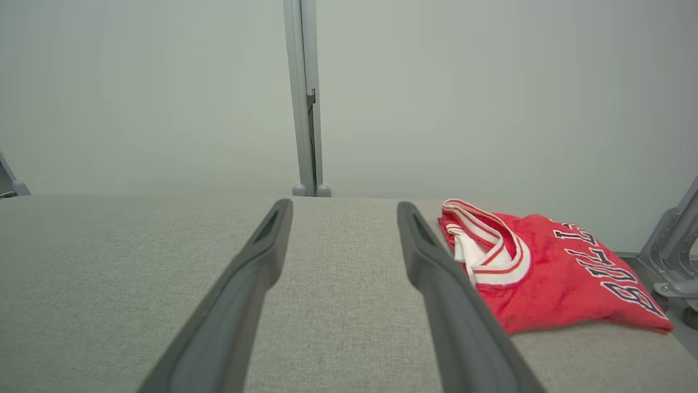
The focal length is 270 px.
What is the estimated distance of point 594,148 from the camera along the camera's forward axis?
0.65m

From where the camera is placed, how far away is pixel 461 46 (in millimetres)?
572

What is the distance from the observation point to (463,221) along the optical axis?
0.34 metres

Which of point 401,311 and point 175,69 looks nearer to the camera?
point 401,311

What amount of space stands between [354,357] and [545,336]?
172 mm

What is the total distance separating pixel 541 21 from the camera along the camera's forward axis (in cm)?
53.6

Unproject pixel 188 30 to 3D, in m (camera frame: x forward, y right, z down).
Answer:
(0.597, -0.358, -0.371)

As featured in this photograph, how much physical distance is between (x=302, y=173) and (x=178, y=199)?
341 millimetres

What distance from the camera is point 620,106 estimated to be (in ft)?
1.94

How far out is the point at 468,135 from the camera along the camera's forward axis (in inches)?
26.07

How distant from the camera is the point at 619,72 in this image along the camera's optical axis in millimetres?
560

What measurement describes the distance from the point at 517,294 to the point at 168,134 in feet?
2.76

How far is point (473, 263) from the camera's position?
0.28 m

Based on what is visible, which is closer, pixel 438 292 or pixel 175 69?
pixel 438 292

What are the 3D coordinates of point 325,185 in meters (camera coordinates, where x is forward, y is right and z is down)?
(0.765, -0.060, -0.023)

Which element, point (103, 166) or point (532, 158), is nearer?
point (532, 158)

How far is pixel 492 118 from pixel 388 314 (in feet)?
1.90
